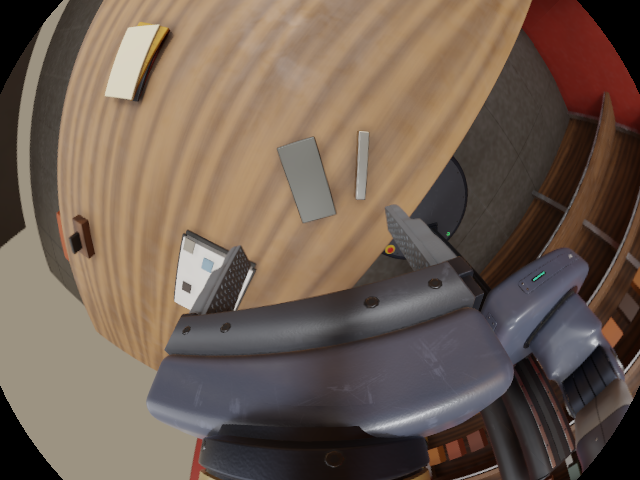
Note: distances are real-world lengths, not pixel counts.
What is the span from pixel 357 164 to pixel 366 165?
0.011 m

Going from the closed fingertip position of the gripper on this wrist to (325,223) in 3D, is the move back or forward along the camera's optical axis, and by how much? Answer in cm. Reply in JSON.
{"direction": "forward", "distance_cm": 14.5}

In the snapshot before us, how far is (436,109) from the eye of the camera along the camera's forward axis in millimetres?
220

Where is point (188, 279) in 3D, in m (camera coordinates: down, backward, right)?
(0.072, -0.333, -0.241)

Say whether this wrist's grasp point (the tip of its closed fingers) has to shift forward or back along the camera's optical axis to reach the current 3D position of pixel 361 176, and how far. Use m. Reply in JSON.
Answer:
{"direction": "forward", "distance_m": 0.099}

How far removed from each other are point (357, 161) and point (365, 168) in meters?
0.013

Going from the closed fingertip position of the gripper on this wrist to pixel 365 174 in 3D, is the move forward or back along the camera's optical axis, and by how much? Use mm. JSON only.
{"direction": "forward", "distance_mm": 98}

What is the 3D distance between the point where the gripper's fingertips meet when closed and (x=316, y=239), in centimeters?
15.7

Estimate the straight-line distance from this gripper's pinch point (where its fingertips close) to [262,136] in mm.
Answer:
167

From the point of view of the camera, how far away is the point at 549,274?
185 mm

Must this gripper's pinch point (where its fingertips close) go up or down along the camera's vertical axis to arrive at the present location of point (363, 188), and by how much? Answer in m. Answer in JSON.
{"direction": "up", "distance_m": 0.064}

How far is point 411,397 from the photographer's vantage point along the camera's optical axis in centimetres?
3.2

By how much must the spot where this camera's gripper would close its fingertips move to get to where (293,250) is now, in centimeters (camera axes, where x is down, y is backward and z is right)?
(1.8, -16.5, -3.5)

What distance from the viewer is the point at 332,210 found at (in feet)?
0.935

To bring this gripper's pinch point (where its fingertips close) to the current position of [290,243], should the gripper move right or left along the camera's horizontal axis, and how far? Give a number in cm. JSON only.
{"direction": "left", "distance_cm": 3.9}

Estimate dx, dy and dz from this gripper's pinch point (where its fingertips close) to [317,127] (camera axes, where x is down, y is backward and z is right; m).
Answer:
(-0.137, -0.080, 0.002)

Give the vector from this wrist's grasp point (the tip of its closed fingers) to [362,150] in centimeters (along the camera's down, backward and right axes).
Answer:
(-10.7, -8.3, 5.7)

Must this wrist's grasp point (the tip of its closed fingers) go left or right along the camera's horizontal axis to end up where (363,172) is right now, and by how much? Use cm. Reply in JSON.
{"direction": "right", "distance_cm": 6.0}

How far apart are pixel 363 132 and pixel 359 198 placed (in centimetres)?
8.5

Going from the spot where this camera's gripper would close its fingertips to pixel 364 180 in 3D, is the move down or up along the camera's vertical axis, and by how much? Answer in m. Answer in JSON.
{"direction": "up", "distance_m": 0.073}
